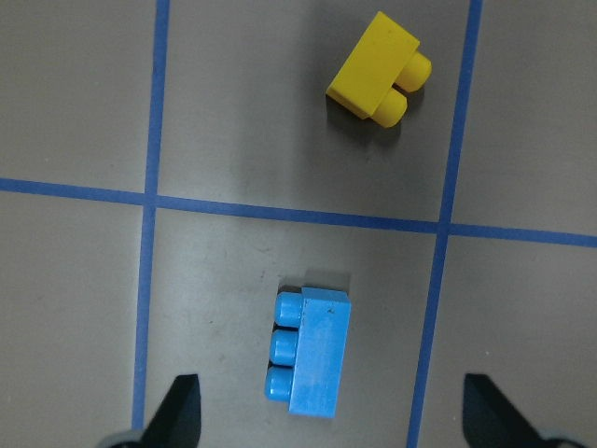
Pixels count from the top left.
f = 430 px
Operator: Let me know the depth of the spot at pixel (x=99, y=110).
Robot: 33.2 centimeters.
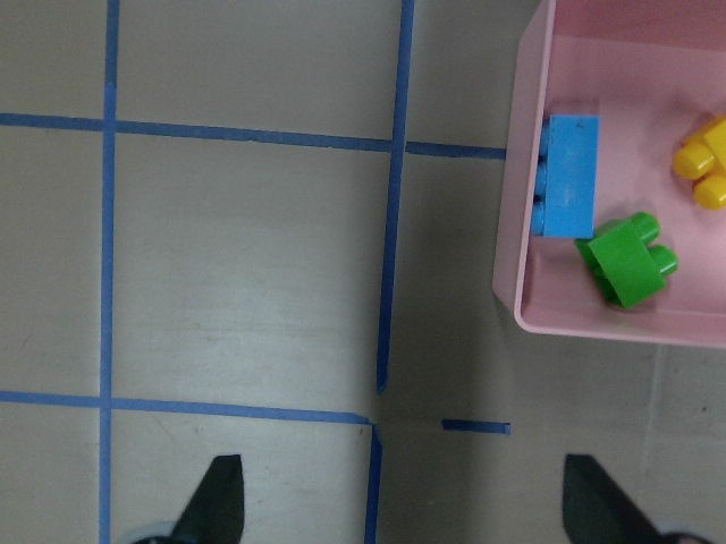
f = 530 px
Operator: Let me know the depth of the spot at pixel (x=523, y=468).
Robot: 46.6 centimeters.
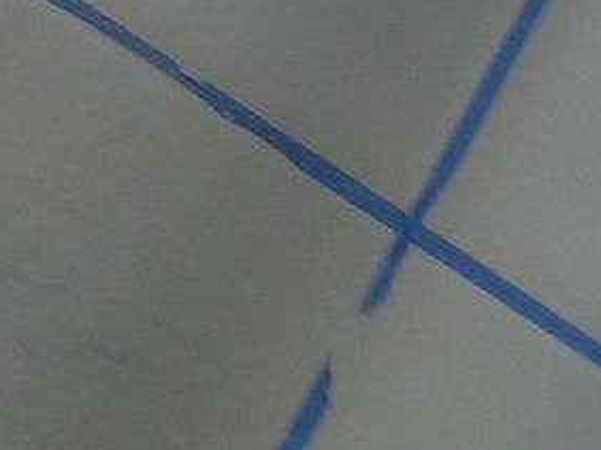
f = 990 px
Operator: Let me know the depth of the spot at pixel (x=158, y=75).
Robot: 42.4 centimeters.
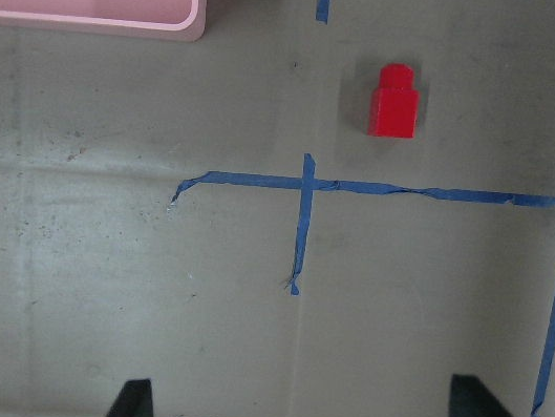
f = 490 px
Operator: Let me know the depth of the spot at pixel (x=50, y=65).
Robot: 40.5 centimeters.
